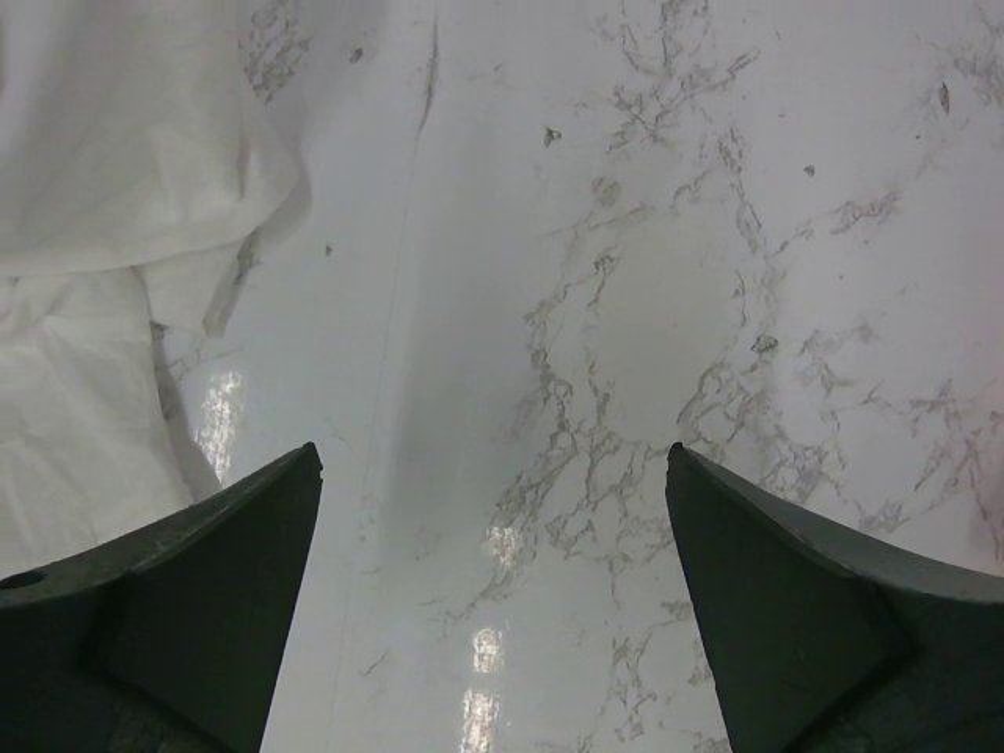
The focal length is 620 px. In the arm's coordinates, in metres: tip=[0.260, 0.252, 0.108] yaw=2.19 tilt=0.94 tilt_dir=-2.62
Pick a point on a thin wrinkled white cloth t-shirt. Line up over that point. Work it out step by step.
Thin wrinkled white cloth t-shirt: pixel (145, 163)
Where the gripper would land: (462, 446)
Gap right in the image ~ -0.120 m
Gap up in the image ~ 0.106 m
Image right, in the arm's axes = (cos(yaw), sin(yaw)) = (cos(2.19), sin(2.19)) = (-0.580, 0.814)
Image up, in the arm's axes = (-sin(yaw), cos(yaw)) = (-0.814, -0.580)
Move = gap right * image right + gap up * image up = -0.120 * (-0.580, 0.814) + 0.106 * (-0.814, -0.580) = (-0.017, -0.159) m
Goal = tip + move = (0.260, 0.252) + (-0.017, -0.159) = (0.243, 0.093) m
Distance to move = sqrt((-0.017)**2 + (-0.159)**2) = 0.160 m
Lined up already (within 0.02 m)? 0.160 >= 0.02, so no
